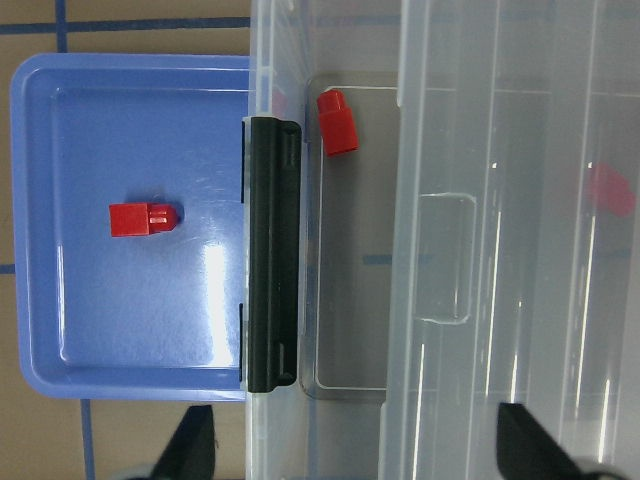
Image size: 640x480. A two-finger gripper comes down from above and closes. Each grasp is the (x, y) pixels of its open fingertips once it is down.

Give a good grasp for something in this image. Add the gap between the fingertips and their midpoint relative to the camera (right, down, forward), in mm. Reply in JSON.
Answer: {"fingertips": [[146, 192], [150, 245]], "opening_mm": 53, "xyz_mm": [-177, -21, 465]}

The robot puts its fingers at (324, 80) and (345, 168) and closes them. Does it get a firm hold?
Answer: Yes

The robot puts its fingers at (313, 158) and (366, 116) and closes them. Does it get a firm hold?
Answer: Yes

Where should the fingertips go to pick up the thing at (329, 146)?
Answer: [[309, 131], [362, 118]]

